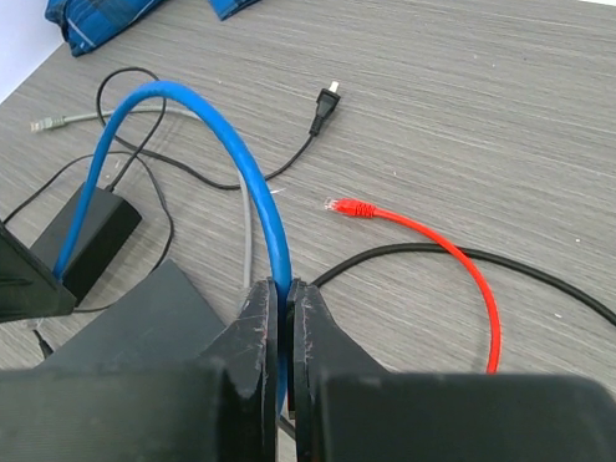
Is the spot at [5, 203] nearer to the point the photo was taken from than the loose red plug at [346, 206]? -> No
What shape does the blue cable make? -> The blue cable bends into a tall arch.
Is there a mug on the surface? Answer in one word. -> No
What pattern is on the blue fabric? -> A plaid check pattern
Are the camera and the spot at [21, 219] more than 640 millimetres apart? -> No
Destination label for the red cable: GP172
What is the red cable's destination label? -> GP172
